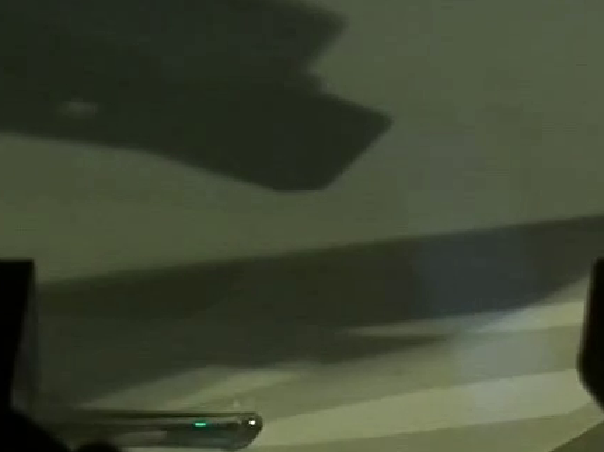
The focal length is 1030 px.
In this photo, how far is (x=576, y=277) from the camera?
0.759ft

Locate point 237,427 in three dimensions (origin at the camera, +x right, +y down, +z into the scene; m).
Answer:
(-0.017, 0.051, 0.267)

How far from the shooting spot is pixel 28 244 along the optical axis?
0.636 feet

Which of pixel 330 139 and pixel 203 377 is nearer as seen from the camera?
pixel 330 139

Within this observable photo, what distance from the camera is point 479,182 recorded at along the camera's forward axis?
19.9 centimetres

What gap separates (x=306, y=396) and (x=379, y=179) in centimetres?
8.5

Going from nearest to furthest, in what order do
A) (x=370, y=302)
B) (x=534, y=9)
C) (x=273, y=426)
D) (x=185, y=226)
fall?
(x=534, y=9), (x=185, y=226), (x=370, y=302), (x=273, y=426)

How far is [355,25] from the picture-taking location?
161mm

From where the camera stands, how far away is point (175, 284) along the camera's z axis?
212 mm

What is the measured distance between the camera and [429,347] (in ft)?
0.813

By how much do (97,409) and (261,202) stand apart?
0.289 ft

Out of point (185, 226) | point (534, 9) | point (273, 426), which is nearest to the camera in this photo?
point (534, 9)

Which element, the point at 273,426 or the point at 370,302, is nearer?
the point at 370,302

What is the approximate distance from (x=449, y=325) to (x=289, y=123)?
83 mm

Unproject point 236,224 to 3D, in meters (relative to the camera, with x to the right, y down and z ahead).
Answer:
(-0.013, 0.000, 0.198)

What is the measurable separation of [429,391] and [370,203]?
0.274 feet

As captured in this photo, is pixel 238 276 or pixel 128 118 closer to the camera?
pixel 128 118

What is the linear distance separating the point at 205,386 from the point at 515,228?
0.083 metres

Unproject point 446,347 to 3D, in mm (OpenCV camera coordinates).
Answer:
(32, 28, 249)

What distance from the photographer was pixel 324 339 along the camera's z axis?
0.784ft

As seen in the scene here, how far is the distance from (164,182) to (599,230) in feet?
0.294

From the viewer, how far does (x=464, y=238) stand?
213 mm

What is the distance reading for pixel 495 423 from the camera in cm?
28.7
